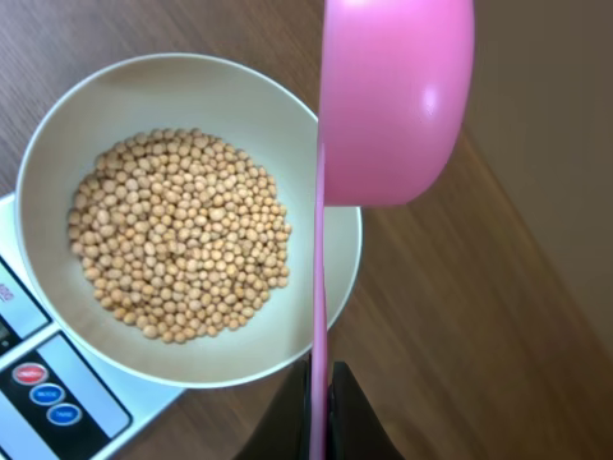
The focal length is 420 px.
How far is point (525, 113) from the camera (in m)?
0.419
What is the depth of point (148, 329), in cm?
22.4
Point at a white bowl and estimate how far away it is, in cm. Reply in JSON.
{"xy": [161, 90], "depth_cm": 22.6}
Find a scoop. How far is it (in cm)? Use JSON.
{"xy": [399, 42], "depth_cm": 9.4}
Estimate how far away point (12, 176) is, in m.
0.253
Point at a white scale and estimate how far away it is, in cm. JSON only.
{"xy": [38, 401], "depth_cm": 22.1}
